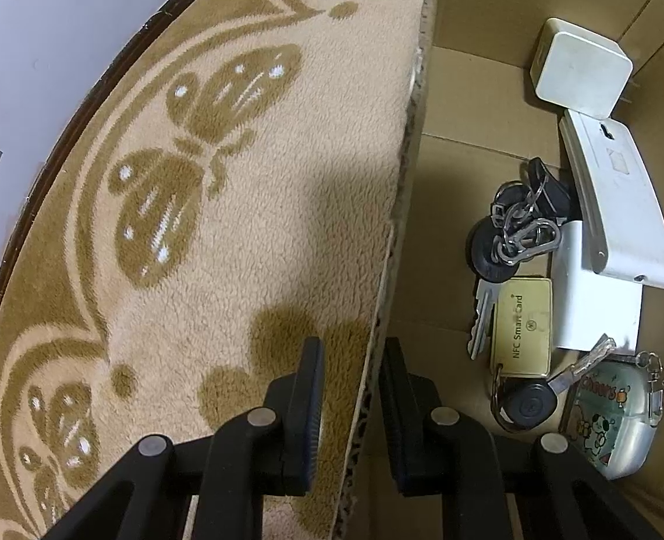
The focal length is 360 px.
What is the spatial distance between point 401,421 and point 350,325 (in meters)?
0.098

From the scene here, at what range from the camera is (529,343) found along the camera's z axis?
0.491ft

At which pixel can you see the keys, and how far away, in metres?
[512,237], 0.154 metres

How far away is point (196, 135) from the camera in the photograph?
0.737 feet

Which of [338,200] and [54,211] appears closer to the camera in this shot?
[338,200]

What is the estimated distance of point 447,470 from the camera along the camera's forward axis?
0.217 feet

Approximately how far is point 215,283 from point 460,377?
0.453 feet

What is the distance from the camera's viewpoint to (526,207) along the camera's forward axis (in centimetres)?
15.5

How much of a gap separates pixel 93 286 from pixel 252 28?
23.5 centimetres

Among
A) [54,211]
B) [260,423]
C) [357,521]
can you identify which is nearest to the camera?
[260,423]

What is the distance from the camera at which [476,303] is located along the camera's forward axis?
0.161 m

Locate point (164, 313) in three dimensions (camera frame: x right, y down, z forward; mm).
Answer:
(-101, 26, 199)

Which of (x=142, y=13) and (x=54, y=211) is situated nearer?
(x=54, y=211)

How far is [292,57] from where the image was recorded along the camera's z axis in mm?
220

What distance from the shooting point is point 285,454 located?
71 millimetres

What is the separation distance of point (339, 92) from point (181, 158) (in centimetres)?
11.5

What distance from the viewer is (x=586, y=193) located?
0.134 m

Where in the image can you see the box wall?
[401,202]

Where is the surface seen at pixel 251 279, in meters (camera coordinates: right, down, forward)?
(-0.044, 0.005, 0.191)
